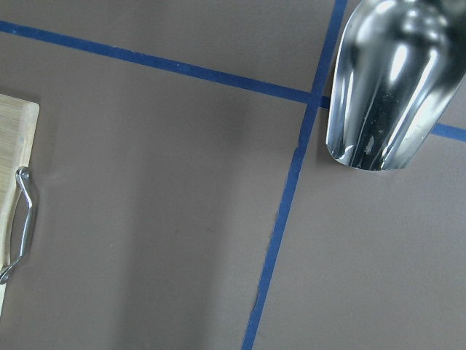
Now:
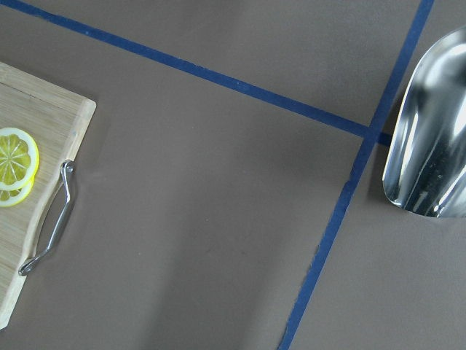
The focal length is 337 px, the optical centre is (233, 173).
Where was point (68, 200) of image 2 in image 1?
[30, 206]
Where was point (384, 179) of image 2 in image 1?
[327, 139]
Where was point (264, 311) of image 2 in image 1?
[236, 279]
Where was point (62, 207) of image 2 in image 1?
[26, 213]
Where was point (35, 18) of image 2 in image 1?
out of view
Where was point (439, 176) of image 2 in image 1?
[380, 132]
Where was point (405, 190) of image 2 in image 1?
[350, 148]
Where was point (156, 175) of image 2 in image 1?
[113, 168]
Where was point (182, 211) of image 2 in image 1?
[144, 200]
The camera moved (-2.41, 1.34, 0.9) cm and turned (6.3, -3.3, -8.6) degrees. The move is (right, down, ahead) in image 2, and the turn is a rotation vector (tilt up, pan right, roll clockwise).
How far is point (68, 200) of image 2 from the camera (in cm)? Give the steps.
Same point in image 1: (30, 206)
Lens distortion: small
Corrected for the turn = (30, 206) rotated by (-6.3, 3.3, 8.6) degrees = (48, 213)
Parallax in x = 48 - 68 = -20 px
Pixels from centre = 48 - 233 = -185 px
Depth = (focal length * move right - pixels from centre * move ahead) / parallax = (337 * (-2.41) - (-185) * 0.9) / (-20) = (-812.17 - (-166.5)) / (-20) = -645.67 / (-20) = 32.3 cm
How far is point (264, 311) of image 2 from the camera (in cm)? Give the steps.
Same point in image 1: (236, 279)
Lens distortion: small
Corrected for the turn = (236, 279) rotated by (-6.3, 3.3, 8.6) degrees = (236, 322)
Parallax in x = 236 - 264 = -28 px
Pixels from centre = 236 - 233 = 3 px
Depth = (focal length * move right - pixels from centre * move ahead) / parallax = (337 * (-2.41) - 3 * 0.9) / (-28) = (-812.17 - 2.7) / (-28) = -814.87 / (-28) = 29.1 cm
